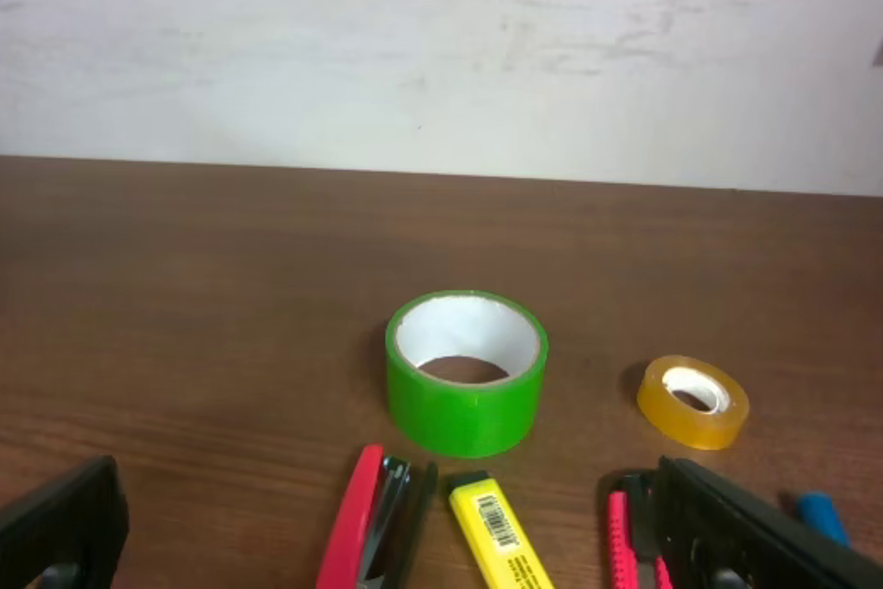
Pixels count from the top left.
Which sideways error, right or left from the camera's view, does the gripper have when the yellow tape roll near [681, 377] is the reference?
left
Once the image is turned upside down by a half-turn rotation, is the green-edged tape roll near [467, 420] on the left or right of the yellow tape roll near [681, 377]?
right
